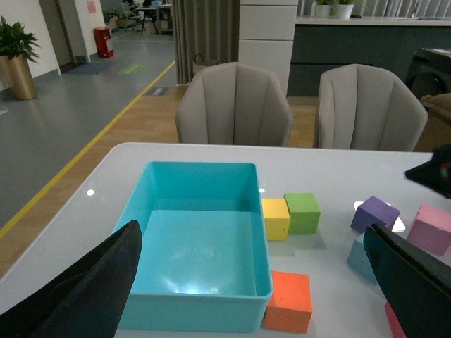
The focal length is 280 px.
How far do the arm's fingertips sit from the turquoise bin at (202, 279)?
The straight-line distance between the gripper tips and the turquoise bin at (202, 279) is 17 inches.
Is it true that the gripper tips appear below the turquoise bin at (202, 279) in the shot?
No.
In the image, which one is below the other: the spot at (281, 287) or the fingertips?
The spot at (281, 287) appears below the fingertips in the image.
